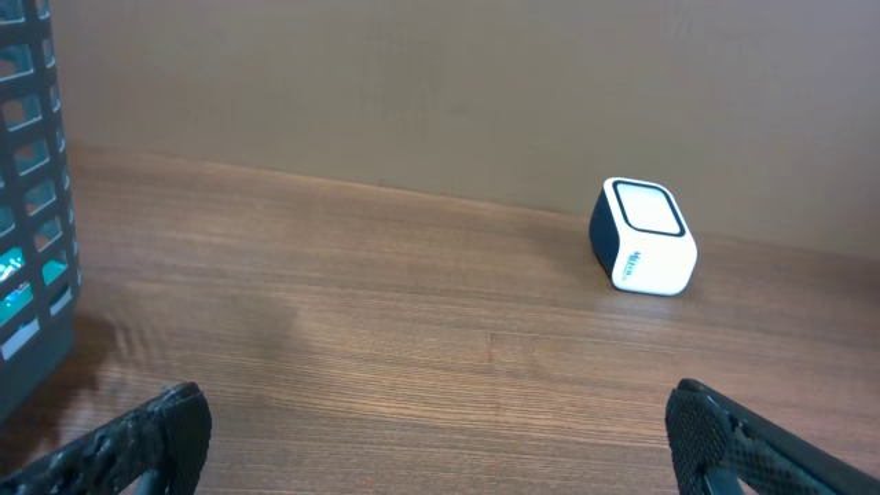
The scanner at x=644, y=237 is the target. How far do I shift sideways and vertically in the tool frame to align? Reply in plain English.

The in-plane displacement from the gripper axis to the scanner at x=644, y=237 amounts to 21.1 centimeters right and 12.2 centimeters down.

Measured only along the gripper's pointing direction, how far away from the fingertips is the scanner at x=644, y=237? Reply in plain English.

Ignoring sideways offset, the scanner at x=644, y=237 is ahead of the fingertips along the tool axis by 35.2 centimeters.

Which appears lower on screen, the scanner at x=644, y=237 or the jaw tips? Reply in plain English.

The jaw tips are lower in the 2D image.

